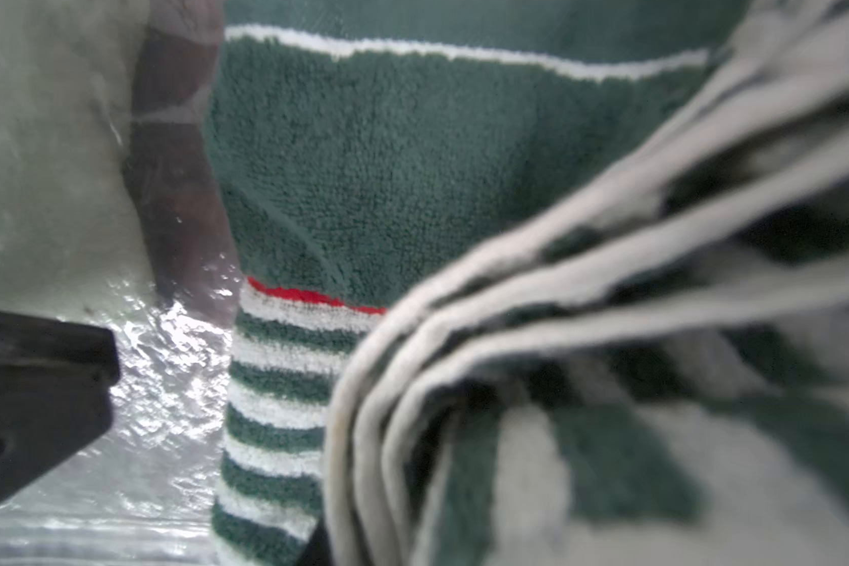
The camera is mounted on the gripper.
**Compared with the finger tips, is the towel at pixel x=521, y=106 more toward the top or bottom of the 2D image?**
Top

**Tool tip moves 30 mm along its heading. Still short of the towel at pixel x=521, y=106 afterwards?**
Nope

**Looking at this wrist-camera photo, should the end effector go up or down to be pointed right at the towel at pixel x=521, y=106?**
up

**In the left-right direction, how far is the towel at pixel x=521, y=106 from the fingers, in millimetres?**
22 to the right

